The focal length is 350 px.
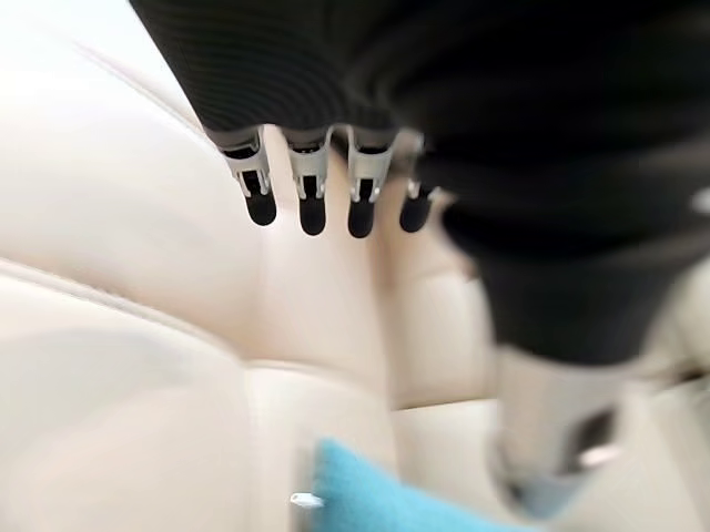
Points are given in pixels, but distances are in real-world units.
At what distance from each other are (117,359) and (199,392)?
0.187 ft

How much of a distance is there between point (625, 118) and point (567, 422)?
9.5 centimetres

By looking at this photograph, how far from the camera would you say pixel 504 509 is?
39.6cm

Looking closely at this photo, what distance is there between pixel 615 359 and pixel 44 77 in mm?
331

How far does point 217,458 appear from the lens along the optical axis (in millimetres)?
233

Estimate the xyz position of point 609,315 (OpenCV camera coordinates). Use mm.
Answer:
(50, 6, 70)

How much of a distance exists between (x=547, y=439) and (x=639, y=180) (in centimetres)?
10.1

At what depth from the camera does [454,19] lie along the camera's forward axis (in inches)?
1.61

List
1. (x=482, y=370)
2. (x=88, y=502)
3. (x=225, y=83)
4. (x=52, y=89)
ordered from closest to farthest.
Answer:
(x=225, y=83) < (x=88, y=502) < (x=52, y=89) < (x=482, y=370)

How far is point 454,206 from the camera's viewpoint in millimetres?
69

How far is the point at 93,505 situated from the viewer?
6.58 inches

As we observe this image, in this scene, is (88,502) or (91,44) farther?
(91,44)

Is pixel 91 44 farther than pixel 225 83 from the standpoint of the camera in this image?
Yes

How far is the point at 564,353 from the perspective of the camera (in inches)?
3.17

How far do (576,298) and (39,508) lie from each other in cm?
22.3

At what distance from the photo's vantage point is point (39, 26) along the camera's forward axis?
22.9cm

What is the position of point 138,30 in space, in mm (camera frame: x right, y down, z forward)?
(-194, -223, 303)

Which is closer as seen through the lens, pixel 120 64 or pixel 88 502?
pixel 88 502

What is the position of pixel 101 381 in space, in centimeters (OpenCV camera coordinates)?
(-13.9, 5.2, 18.8)

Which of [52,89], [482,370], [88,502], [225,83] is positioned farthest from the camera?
[482,370]

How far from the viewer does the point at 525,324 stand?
79 millimetres

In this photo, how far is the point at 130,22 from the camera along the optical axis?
0.30 m
